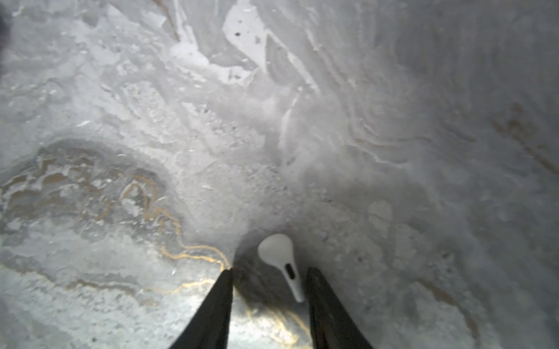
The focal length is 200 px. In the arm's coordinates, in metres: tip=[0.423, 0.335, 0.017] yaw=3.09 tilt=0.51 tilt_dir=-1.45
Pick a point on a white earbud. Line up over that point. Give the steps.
White earbud: pixel (276, 255)
Spot straight below the gripper: (268, 275)
Offset right in the image ≈ 0.004 m
Offset up in the image ≈ 0.011 m
Image right, in the arm's axes = (cos(yaw), sin(yaw)) = (cos(3.09), sin(3.09)) = (-0.999, 0.052)
Image up, in the arm's axes = (-sin(yaw), cos(yaw)) = (-0.052, -0.999)
Move = offset right × image right + offset up × image up = 0.004 × (-0.999, 0.052) + 0.011 × (-0.052, -0.999) = (-0.005, -0.011) m
Target = tip + move = (0.423, 0.335) + (-0.005, -0.011) = (0.418, 0.324) m
Length of the move = √((-0.005)² + (-0.011)²) = 0.012 m
Already lined up (within 0.02 m)? 0.012 < 0.02, so yes
